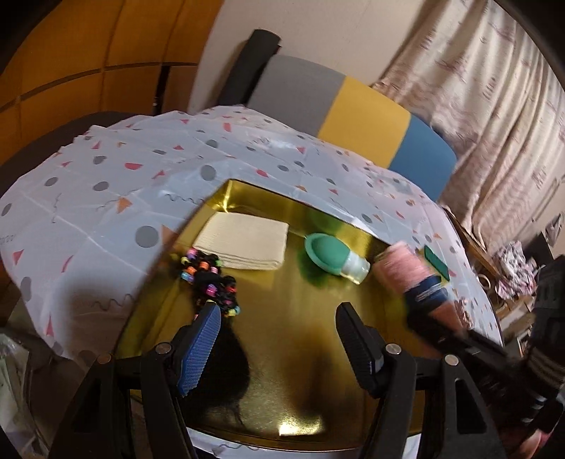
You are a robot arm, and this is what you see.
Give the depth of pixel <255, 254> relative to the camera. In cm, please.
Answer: 24.1 centimetres.
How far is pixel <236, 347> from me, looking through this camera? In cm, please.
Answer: 18.2 centimetres.
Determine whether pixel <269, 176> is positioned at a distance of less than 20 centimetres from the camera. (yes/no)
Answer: No.
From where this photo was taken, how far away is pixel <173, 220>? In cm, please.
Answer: 26.3 centimetres.
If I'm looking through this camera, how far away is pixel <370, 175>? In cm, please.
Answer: 79.8 centimetres.
